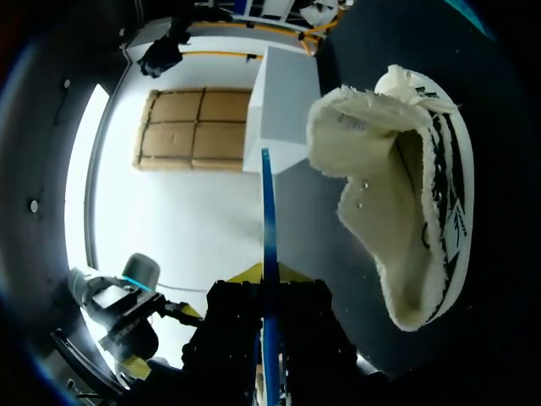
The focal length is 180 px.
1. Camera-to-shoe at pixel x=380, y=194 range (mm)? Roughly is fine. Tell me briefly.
133 mm or so.
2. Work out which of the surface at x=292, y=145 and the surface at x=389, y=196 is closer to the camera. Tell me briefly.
It's the surface at x=389, y=196.
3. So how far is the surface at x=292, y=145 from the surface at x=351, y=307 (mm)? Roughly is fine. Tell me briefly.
~335 mm
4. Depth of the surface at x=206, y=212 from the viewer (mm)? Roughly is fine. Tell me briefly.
It's about 1465 mm away.
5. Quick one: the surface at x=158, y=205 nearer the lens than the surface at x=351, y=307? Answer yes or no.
no
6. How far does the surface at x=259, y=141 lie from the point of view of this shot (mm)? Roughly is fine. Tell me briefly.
It's about 352 mm away.
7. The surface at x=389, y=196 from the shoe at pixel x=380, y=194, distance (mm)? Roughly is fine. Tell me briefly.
10 mm
